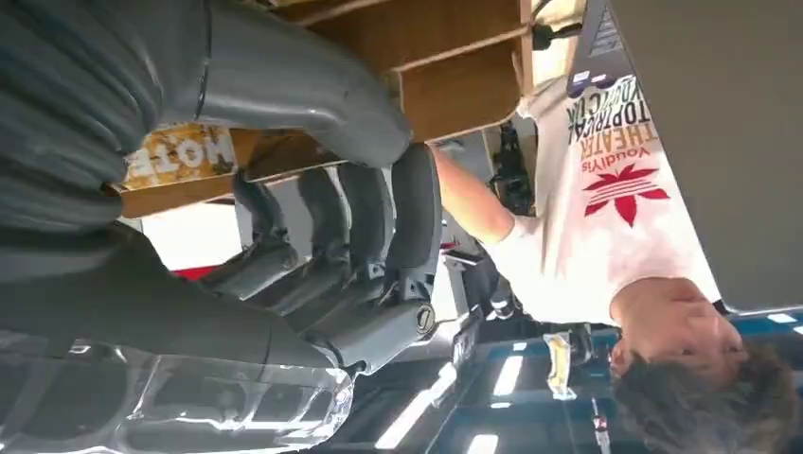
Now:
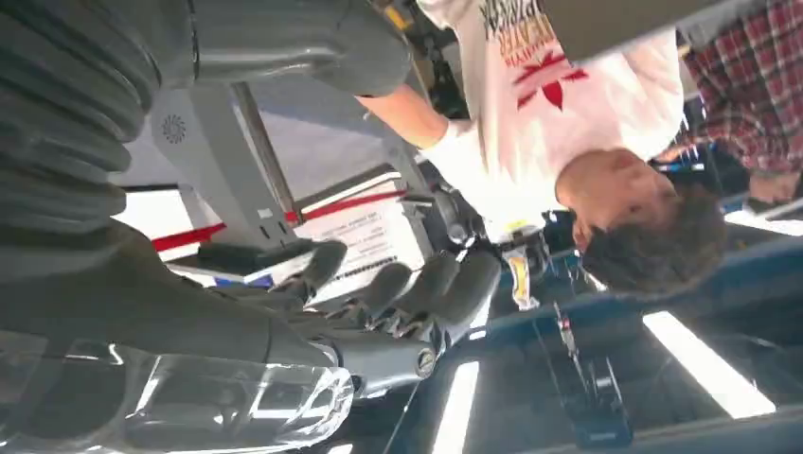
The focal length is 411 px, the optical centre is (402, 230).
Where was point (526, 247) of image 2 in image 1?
[570, 332]
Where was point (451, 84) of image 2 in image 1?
[515, 151]
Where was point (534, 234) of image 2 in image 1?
[580, 323]
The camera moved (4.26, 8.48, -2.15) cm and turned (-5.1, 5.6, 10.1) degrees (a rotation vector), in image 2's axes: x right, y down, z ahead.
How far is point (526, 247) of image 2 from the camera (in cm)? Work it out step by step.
In image 1: (570, 332)
Lens distortion: small
With the camera's turn undone = (570, 332) rotated by (5.1, -5.6, -10.1) degrees = (534, 265)
Shift in y = 265 - 247 = 18 px
Pixels from centre = 265 - 230 = 35 px
Depth = (focal length · move down - pixels from centre · move ahead) / shift = (411 · 8.48 - 35 · (-2.15)) / 18 = (3485.28 - (-75.25)) / 18 = 3560.53 / 18 = 197.8 cm
